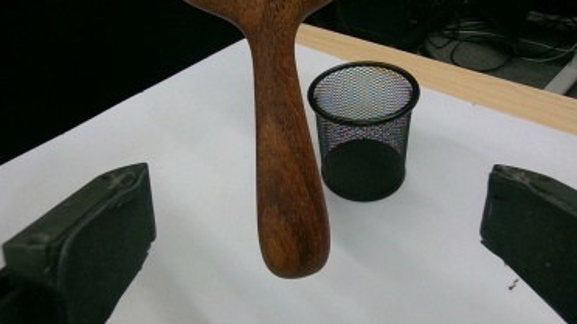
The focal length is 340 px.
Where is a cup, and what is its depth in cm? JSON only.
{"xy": [363, 95], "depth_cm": 31.7}
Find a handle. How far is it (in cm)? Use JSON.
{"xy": [292, 214], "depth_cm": 13.0}
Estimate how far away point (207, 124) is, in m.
0.44
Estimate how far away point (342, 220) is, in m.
0.30
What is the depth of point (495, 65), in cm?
151.9
